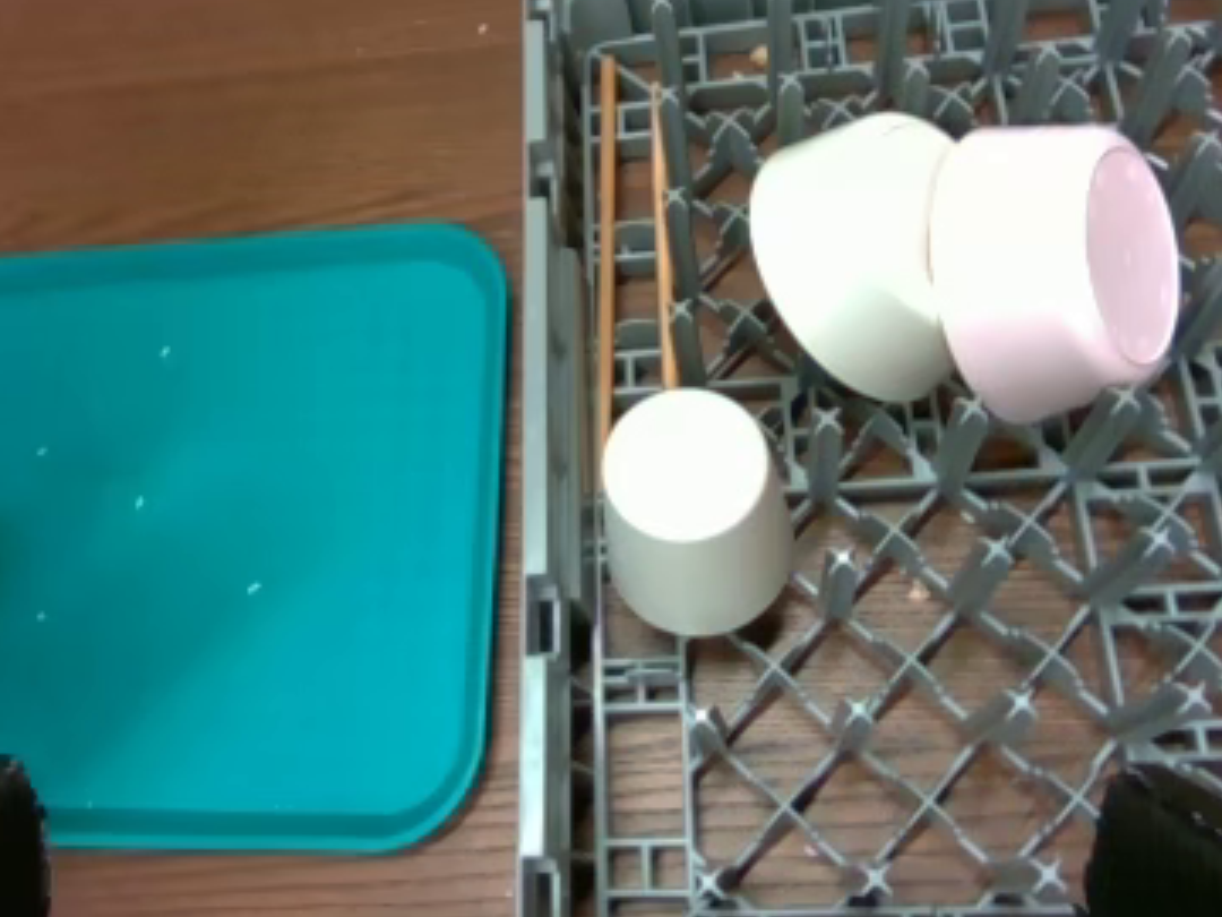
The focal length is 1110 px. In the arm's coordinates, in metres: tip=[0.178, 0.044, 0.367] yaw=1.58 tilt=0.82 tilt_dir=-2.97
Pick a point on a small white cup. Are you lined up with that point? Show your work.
Small white cup: pixel (697, 521)
Where the gripper would land, going straight down: (721, 852)
Gap right in the image ≈ 0.000 m
Gap up in the image ≈ 0.101 m
Image right, in the arm's axes = (cos(yaw), sin(yaw)) = (cos(1.58), sin(1.58)) = (-0.009, 1.000)
Image up, in the arm's axes = (-sin(yaw), cos(yaw)) = (-1.000, -0.009)
Move = gap right * image right + gap up * image up = 0.000 * (-0.009, 1.000) + 0.101 * (-1.000, -0.009) = (-0.101, -0.001) m
Goal = tip + move = (0.178, 0.044) + (-0.101, -0.001) = (0.077, 0.043) m
Length of the move = sqrt((-0.101)^2 + (-0.001)^2) = 0.101 m
Lined up (within 0.02 m)? 0.101 >= 0.02, so no
